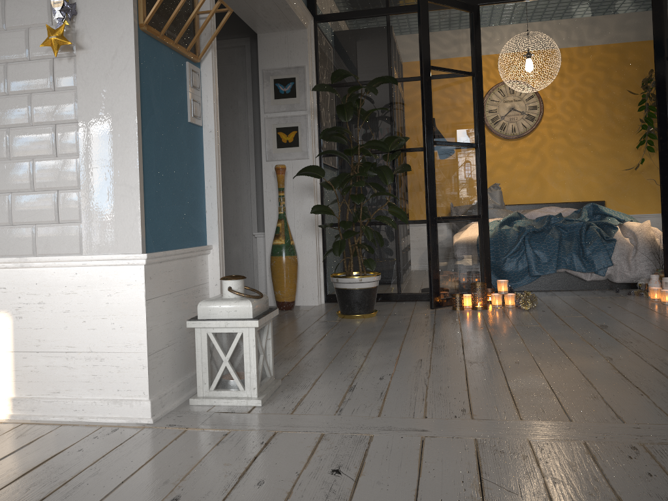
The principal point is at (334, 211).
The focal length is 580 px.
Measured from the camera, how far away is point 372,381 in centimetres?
242

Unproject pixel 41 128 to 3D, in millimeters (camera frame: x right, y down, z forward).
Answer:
(-1064, -299, 2100)

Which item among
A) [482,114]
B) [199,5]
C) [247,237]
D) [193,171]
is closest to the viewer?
[199,5]

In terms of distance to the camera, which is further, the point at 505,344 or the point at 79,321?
the point at 505,344

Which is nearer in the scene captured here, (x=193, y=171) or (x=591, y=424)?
(x=591, y=424)

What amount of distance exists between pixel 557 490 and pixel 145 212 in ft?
5.08

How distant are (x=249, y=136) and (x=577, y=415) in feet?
12.2

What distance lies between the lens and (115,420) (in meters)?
2.04

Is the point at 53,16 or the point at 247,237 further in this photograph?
the point at 247,237

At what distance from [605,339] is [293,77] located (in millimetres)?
2966

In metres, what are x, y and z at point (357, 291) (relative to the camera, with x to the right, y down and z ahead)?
(0.16, 0.55, 3.92)

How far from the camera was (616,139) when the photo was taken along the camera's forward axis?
22.4 feet

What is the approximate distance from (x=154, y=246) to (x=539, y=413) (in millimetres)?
1483

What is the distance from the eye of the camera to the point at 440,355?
9.31 feet

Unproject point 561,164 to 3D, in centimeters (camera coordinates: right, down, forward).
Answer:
(274, -56, 694)

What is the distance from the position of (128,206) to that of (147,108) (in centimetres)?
37

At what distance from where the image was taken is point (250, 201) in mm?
5110

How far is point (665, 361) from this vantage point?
2.57m

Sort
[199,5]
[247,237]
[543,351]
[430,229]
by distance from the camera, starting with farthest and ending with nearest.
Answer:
1. [247,237]
2. [430,229]
3. [543,351]
4. [199,5]

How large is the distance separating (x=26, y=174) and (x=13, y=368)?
2.38 feet

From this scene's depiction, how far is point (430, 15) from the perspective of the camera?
4.24 m

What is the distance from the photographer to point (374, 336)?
3348 millimetres

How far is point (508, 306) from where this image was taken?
4118 millimetres
